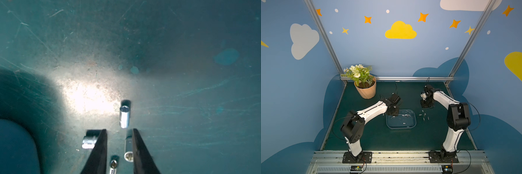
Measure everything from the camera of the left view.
1. How much more must the gripper move forward for its fingers to be level with the socket located at (128, 146)?
2.9 cm
2. Sideways, where's the socket located at (128, 146) compared to the fingertips?
right: 0.9 cm
3. Tool frame: the socket located at (128, 146)'s up/down offset from the tool axis?
down: 4.8 cm
